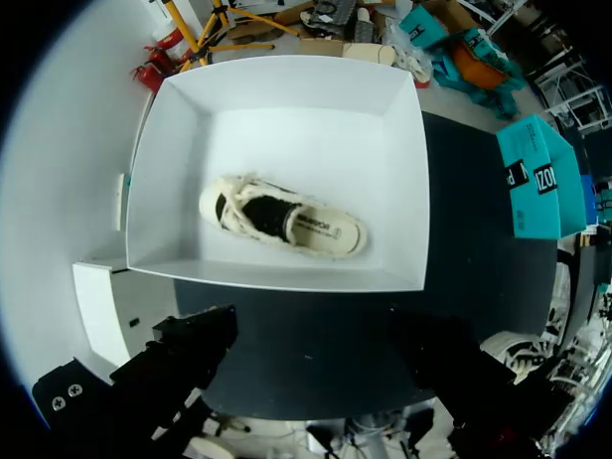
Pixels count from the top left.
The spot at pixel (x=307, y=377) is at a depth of 33.7 cm.
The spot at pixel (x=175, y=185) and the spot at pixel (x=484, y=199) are 63.0 cm apart.
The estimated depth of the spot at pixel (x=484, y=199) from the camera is 34.0 cm.
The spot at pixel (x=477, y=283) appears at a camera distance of 33.6 cm.
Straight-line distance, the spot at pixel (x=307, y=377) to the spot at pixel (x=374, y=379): 13.8 cm.
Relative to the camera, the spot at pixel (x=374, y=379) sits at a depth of 33.4 cm.
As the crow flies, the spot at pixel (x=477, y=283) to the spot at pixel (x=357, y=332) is 29.2 cm.
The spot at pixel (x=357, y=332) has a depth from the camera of 33.8 cm.
